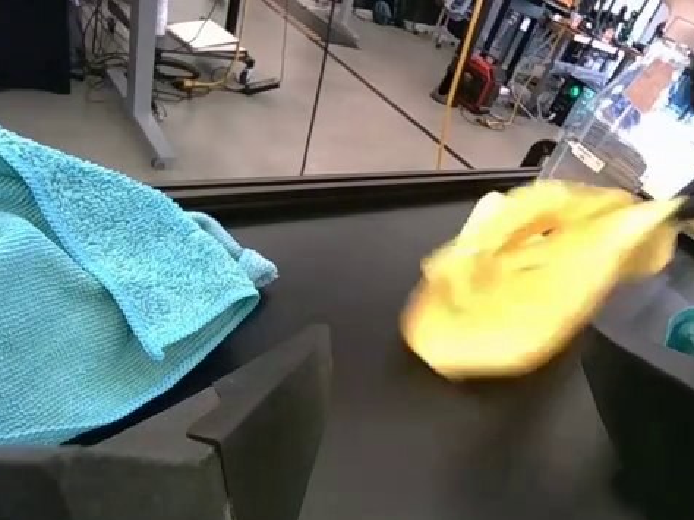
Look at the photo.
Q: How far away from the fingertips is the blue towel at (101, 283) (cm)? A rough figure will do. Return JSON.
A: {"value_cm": 17}
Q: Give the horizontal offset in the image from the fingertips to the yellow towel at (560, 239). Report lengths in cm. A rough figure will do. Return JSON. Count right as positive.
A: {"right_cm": 9}
